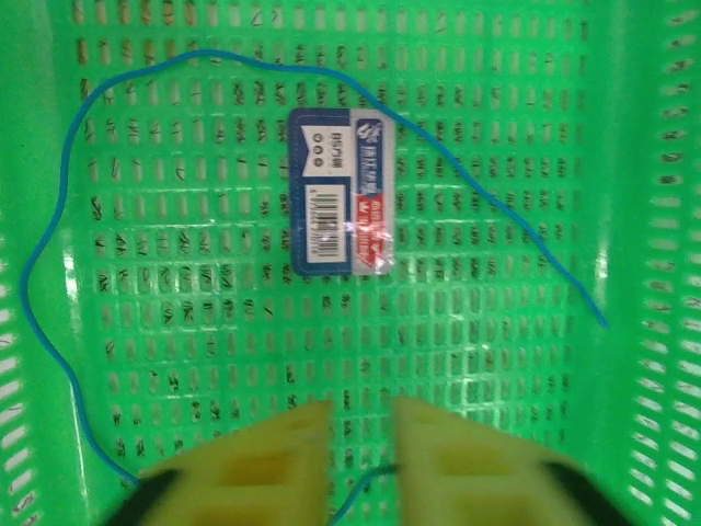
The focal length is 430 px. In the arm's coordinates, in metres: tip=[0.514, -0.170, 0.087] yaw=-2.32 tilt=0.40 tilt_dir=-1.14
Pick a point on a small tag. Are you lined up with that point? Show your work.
Small tag: at (342, 148)
Spot straight below the gripper: (335, 347)
Error right in the picture ≈ 0.002 m
Error up in the picture ≈ 0.068 m
Picture right, in the arm's axes = (cos(yaw), sin(yaw)) = (cos(-2.32), sin(-2.32)) = (-0.681, -0.732)
Picture up, in the arm's axes = (-sin(yaw), cos(yaw)) = (0.732, -0.681)
Move = error right × picture right + error up × picture up = 0.002 × (-0.681, -0.732) + 0.068 × (0.732, -0.681) = (0.048, -0.048) m
New position = tip + move = (0.514, -0.170) + (0.048, -0.048) = (0.562, -0.218) m
Length of the move = √(0.048² + (-0.048)²) = 0.068 m
Lined up (within 0.02 m)? 0.068 ≥ 0.02, so no
